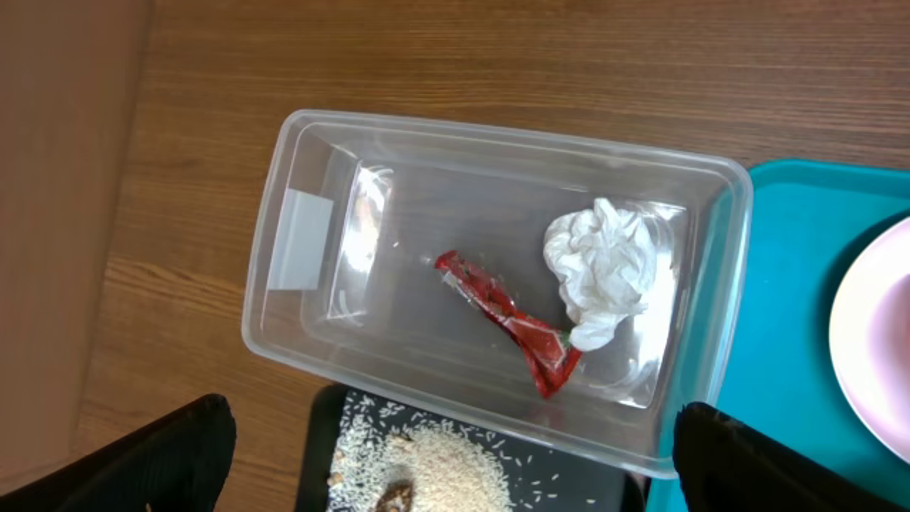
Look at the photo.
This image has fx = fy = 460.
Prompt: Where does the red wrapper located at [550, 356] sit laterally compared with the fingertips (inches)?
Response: right 2.9

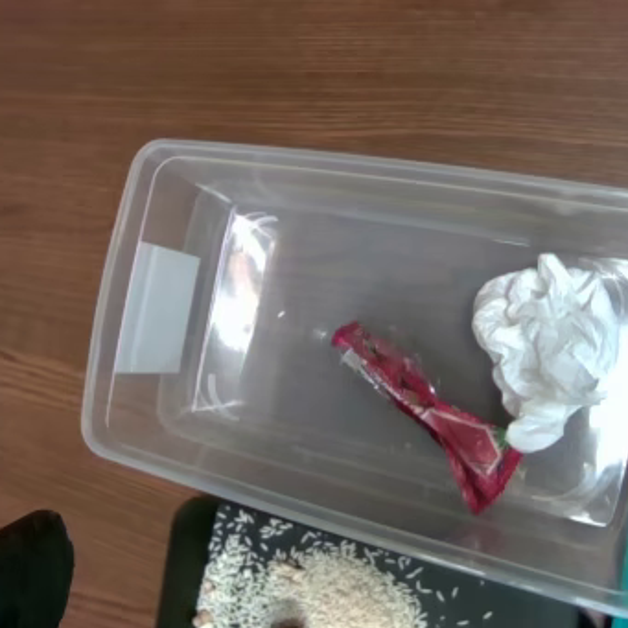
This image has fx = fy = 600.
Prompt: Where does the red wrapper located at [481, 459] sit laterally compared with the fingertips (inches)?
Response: right 2.8

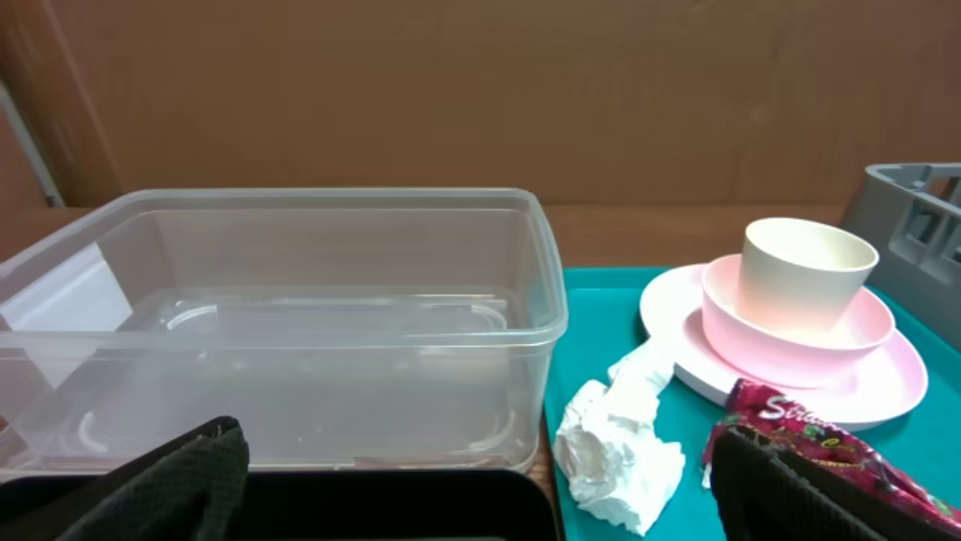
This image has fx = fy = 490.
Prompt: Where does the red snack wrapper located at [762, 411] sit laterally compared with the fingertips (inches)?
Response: right 5.8

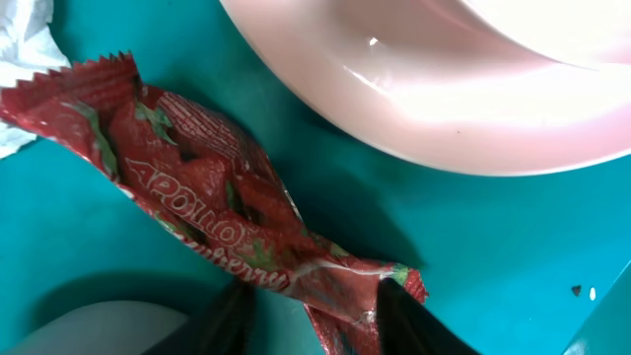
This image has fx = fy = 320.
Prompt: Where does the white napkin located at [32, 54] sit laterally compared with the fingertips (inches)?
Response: left 3.3

